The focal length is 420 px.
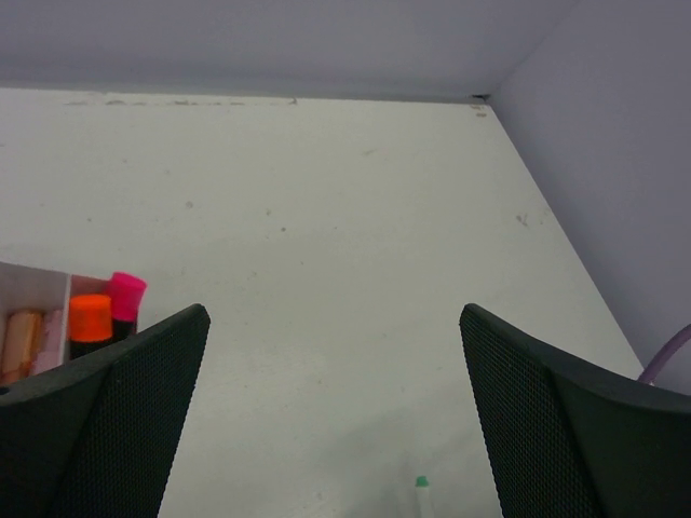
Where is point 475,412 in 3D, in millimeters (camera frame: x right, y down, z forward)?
(150, 183, 510)

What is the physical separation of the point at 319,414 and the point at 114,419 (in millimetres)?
356

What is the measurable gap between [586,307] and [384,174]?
0.41 m

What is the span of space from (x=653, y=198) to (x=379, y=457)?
601 millimetres

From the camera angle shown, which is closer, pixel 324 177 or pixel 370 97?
pixel 324 177

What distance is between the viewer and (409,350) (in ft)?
1.67

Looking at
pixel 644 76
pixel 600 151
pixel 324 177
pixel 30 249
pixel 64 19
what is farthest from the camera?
pixel 600 151

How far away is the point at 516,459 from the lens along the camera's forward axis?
10.6 centimetres

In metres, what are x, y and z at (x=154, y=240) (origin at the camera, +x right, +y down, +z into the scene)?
(-0.203, -0.023, 0.432)

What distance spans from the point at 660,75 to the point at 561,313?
0.40 metres

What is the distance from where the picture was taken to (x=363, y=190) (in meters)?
0.59

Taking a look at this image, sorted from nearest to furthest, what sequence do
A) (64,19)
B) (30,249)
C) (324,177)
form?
1. (30,249)
2. (64,19)
3. (324,177)

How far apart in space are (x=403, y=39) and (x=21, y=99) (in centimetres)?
49.4

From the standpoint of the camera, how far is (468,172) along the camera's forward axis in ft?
2.35

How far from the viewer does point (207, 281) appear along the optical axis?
438 millimetres

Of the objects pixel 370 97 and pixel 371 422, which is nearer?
pixel 371 422

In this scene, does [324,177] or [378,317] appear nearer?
[378,317]

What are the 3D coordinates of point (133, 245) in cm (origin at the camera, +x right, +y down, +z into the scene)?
(-22.0, -1.7, 41.9)

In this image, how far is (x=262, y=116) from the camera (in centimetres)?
56.8

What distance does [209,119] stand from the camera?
0.53 meters

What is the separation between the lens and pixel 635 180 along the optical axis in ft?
2.27

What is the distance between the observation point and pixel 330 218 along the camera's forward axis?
21.40 inches

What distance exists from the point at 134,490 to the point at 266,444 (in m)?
0.32
